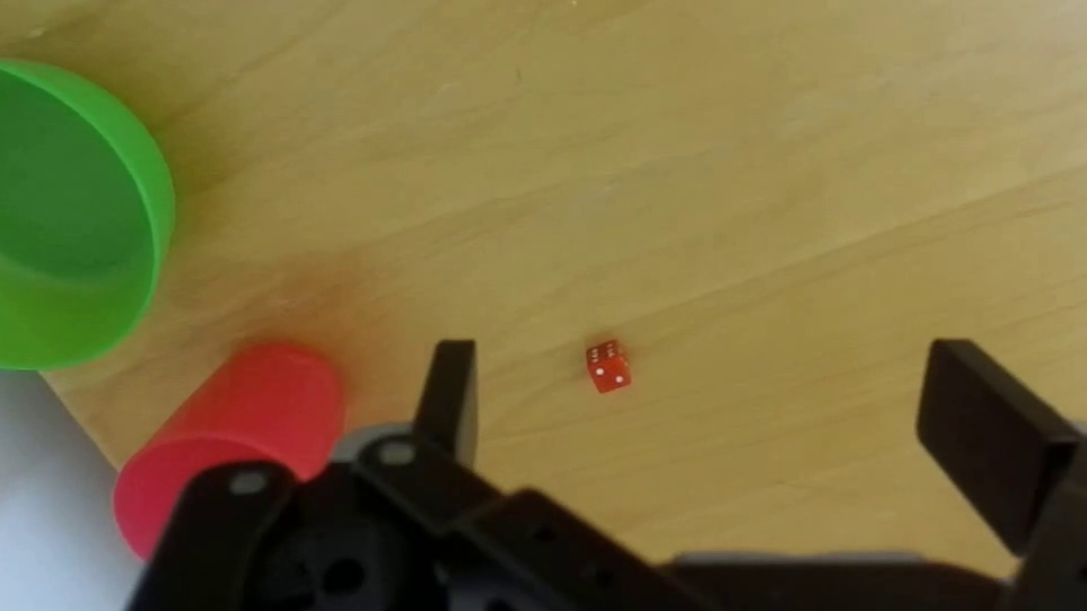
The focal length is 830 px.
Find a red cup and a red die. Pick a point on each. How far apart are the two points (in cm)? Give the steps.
Red cup: at (264, 410), depth: about 30.6 cm
Red die: at (605, 356), depth: about 35.8 cm
Offset in the image plane: about 13.1 cm
Depth offset = 35.8 - 30.6 = 5.2 cm
Straight-line distance = sqrt(offset in the image plane^2 + depth offset^2) = sqrt(13.1^2 + 5.2^2) = 14.1 cm
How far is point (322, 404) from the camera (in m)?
0.341
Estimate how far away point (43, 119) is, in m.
0.320
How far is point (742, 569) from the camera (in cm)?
9.5
